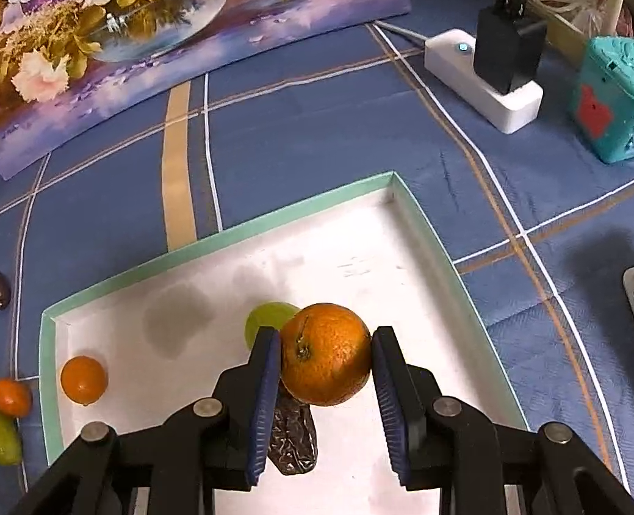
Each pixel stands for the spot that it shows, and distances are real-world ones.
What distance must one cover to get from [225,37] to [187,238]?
229mm

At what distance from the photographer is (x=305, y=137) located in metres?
0.286

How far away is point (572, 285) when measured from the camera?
0.652 feet

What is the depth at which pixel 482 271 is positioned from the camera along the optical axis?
216 mm

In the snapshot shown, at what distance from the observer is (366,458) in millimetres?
181

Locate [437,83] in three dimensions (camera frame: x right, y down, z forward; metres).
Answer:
(0.108, -0.154, 0.295)

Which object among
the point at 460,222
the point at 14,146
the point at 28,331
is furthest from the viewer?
the point at 14,146

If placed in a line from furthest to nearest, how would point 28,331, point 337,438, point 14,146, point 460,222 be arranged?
point 14,146
point 28,331
point 460,222
point 337,438

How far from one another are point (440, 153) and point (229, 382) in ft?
0.758

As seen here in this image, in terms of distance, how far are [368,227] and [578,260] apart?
146mm

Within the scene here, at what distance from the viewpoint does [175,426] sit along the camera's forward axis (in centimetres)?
6.9

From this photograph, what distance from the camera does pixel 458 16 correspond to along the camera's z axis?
1.124ft

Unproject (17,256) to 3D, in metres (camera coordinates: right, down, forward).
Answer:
(-0.316, 0.003, 0.301)

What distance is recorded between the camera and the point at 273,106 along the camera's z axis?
31.1cm

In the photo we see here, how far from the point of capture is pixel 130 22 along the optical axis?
0.296 metres

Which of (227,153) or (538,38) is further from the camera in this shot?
(227,153)

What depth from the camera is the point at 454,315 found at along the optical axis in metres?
0.202

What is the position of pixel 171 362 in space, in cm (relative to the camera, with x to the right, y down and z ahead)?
(-9.5, 7.0, 22.6)

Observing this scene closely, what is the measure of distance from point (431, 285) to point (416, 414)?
0.505ft

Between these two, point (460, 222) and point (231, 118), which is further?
point (231, 118)

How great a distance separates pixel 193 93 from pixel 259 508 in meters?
0.371

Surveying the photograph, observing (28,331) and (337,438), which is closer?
(337,438)

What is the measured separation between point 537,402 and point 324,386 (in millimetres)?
151
